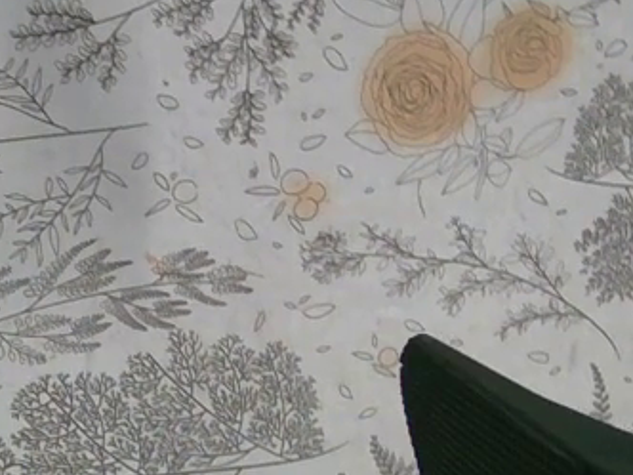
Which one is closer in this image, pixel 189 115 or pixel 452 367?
pixel 452 367

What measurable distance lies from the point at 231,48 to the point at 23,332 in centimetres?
11.3

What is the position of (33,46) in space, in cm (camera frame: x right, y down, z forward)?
(-8.6, -5.8, 23.9)

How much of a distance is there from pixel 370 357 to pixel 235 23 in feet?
0.406

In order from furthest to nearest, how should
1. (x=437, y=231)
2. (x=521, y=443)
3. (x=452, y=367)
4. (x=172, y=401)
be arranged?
(x=437, y=231) → (x=172, y=401) → (x=452, y=367) → (x=521, y=443)

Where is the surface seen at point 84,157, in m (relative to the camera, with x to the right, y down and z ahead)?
(-0.073, -0.025, 0.250)

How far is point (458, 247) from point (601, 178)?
0.058 m

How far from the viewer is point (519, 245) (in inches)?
12.05

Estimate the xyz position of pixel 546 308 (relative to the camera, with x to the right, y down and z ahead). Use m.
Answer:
(0.081, 0.026, 0.314)

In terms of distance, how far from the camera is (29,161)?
0.245 meters

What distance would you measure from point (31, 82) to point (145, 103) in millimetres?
36

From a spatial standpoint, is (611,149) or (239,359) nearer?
(239,359)

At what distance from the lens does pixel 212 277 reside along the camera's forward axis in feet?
0.889

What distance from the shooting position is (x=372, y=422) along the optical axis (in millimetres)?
301

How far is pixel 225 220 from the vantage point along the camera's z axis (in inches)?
10.59

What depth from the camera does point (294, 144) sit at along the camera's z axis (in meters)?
0.272

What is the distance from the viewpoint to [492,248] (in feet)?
0.994

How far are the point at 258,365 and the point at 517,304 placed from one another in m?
0.097

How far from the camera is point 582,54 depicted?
30.0cm

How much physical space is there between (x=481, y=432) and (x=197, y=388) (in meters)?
0.175

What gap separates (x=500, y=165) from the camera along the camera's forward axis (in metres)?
0.298

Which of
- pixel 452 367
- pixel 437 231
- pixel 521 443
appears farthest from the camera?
pixel 437 231

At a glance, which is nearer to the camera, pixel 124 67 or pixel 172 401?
pixel 124 67
